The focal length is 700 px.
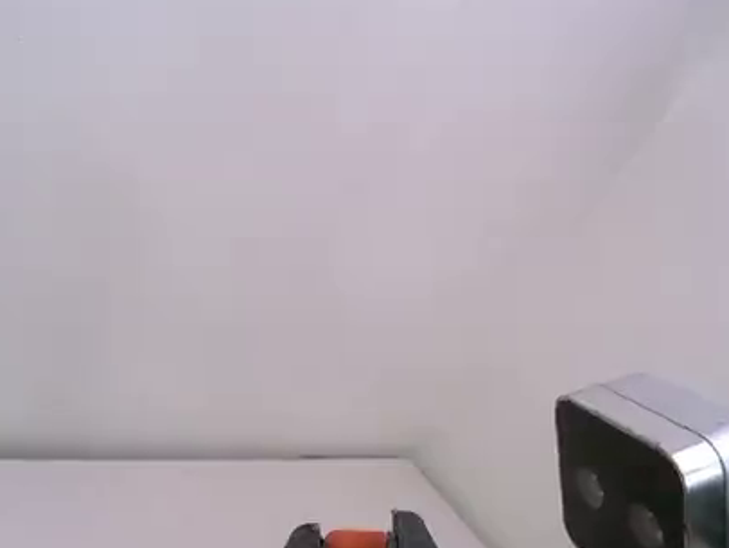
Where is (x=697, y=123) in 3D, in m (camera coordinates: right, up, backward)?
(0.470, 0.212, -1.000)

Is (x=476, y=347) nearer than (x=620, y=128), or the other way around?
(x=620, y=128)

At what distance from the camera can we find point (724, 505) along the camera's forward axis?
129mm

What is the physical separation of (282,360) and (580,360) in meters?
0.47

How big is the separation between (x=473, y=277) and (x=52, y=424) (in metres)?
0.56

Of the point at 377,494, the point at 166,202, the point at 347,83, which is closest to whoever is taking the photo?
the point at 166,202

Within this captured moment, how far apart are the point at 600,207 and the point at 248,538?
0.69 m

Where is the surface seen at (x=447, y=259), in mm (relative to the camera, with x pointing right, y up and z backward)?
(106, 18, -897)

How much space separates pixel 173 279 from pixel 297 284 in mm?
150

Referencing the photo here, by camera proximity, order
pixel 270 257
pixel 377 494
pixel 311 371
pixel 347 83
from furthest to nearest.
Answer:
pixel 377 494 → pixel 311 371 → pixel 270 257 → pixel 347 83

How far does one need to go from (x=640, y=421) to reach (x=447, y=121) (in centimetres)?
63.8

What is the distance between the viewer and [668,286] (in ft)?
3.19

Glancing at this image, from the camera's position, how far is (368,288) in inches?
32.49

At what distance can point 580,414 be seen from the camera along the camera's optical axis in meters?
0.16

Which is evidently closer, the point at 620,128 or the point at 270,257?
the point at 270,257

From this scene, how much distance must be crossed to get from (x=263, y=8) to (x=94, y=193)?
19.2cm

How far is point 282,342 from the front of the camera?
782 mm

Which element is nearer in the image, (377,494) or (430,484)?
(377,494)

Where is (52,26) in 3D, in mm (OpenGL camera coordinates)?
(-202, 160, -454)

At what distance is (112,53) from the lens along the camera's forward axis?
0.49 m

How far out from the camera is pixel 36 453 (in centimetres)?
64.6

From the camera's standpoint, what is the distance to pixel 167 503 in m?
0.69

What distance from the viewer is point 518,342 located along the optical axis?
3.550ft
